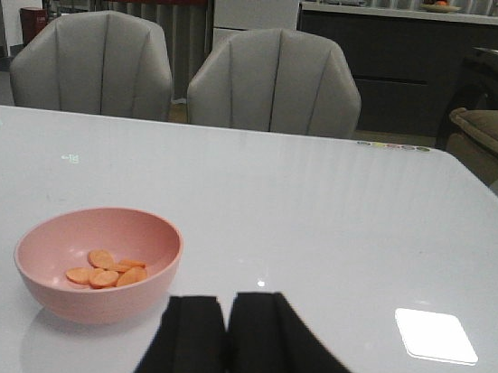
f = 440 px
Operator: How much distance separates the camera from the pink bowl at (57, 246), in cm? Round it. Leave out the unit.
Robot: 39
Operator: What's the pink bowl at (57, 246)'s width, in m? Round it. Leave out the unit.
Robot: 0.12
